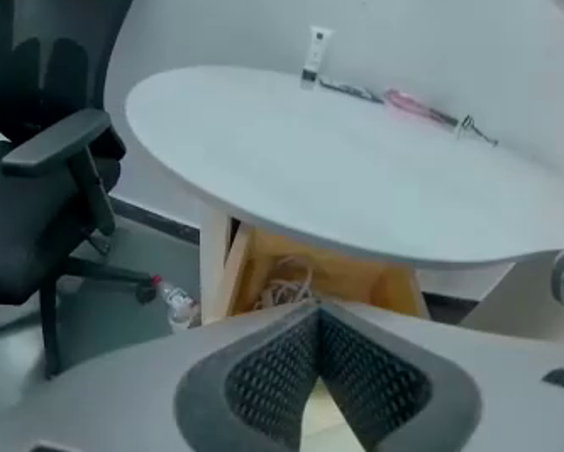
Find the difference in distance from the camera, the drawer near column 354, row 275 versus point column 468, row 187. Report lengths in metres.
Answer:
Approx. 0.141 m.
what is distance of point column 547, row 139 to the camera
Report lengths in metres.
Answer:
Approx. 0.527 m.
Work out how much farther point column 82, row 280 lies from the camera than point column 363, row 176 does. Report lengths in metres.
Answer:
Approx. 0.625 m.
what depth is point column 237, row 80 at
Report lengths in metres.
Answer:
Approx. 0.360 m.
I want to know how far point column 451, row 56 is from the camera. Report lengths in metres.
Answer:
Approx. 0.479 m.
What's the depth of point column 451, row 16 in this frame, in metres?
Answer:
Approx. 0.417 m.
